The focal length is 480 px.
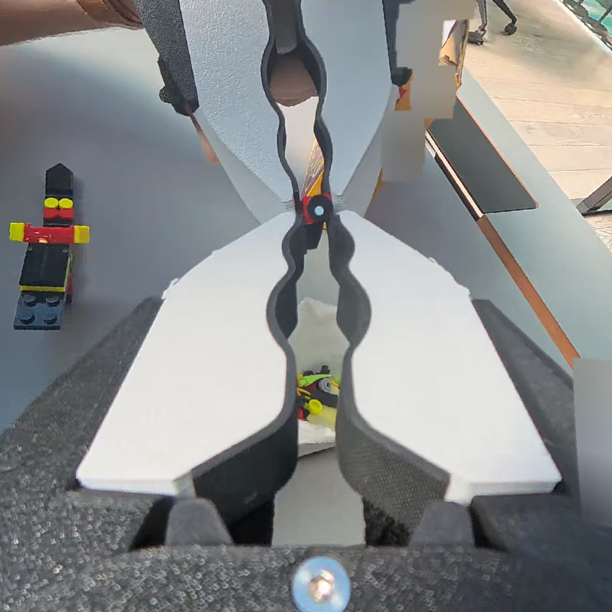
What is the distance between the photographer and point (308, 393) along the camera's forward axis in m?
0.279

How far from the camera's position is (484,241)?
17.97 inches

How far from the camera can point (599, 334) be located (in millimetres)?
449

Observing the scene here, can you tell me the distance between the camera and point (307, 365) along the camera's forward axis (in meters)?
0.317

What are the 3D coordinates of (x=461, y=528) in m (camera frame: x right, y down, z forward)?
(0.019, 0.026, 0.061)

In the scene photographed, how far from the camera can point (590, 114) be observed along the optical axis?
8.420 feet

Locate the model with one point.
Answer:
[48, 246]

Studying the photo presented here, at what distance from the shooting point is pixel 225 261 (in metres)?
0.104

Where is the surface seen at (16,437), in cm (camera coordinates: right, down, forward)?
(-4.0, 1.8, 7.1)

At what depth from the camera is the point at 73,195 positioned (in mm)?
323

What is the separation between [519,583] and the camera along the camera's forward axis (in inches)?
2.08
